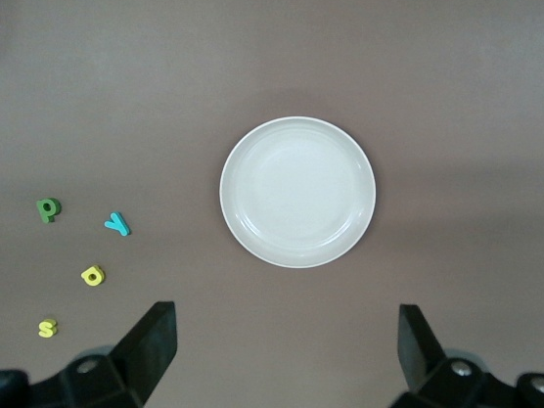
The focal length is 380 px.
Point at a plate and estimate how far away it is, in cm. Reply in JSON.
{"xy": [298, 187], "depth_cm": 50.0}
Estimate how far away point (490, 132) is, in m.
0.490
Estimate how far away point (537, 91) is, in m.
0.480
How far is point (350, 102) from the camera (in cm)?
48.5
